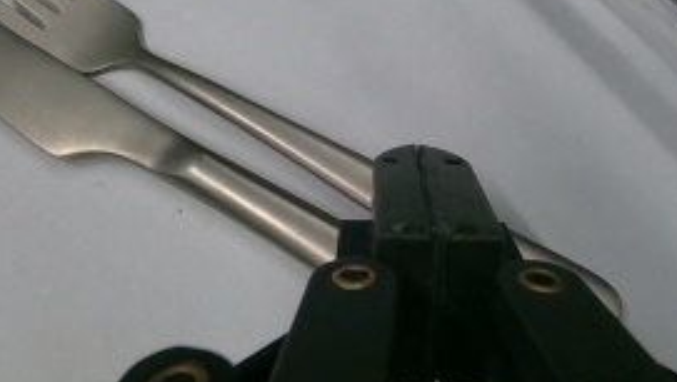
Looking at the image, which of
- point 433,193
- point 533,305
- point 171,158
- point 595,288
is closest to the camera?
point 533,305

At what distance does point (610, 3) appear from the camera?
132 millimetres

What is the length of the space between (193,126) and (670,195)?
11.1 cm

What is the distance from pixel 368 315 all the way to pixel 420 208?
2.3 cm

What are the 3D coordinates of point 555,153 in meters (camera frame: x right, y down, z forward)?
(0.049, -0.009, 0.121)

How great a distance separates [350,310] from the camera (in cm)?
6.3

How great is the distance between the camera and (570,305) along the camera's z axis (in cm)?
6.3

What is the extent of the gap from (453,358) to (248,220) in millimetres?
62

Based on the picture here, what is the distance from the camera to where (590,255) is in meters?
0.112

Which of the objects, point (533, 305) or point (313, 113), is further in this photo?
point (313, 113)

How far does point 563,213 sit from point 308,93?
0.066 meters

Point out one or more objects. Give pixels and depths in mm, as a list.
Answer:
- fork [71, 26]: 149 mm

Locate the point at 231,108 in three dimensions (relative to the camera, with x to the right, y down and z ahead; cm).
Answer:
(-2.6, -2.0, 13.4)

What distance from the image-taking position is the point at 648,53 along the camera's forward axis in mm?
126

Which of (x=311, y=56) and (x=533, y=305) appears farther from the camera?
(x=311, y=56)

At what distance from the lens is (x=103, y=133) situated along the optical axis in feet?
0.448

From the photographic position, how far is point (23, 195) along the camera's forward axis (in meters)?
0.135

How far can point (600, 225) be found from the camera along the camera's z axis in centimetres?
11.3
